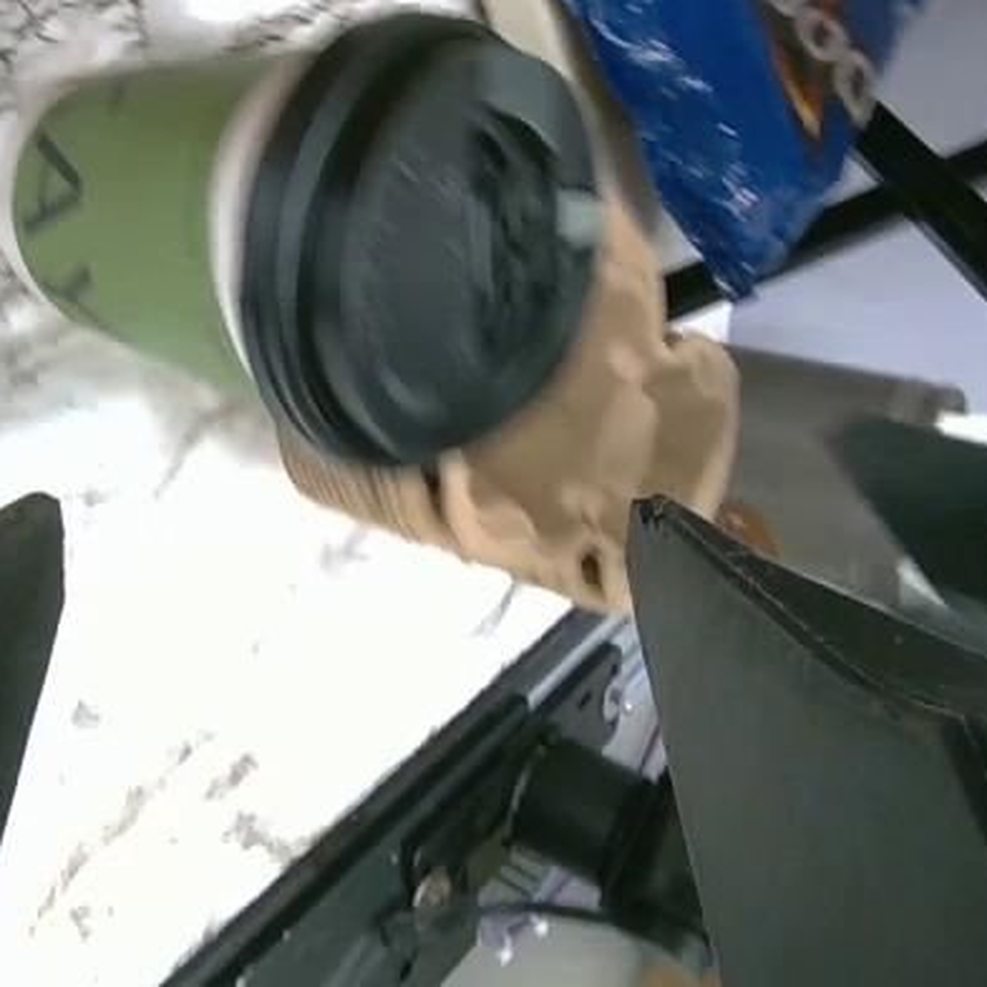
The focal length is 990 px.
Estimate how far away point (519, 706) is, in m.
0.514
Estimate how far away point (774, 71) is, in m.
0.384
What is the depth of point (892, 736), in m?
0.073
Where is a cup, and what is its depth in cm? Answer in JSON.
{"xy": [348, 230], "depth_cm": 15.8}
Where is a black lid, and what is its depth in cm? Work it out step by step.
Location: (426, 217)
Opposite edges: (376, 463), (465, 21)
Size in pixels = sqrt((465 - 376)^2 + (463 - 21)^2) = 451 px
Real size ≈ 8.0 cm
Distance from the camera = focal length * real size / size in pixels = 990 * 8.0 / 451 = 17.6 cm
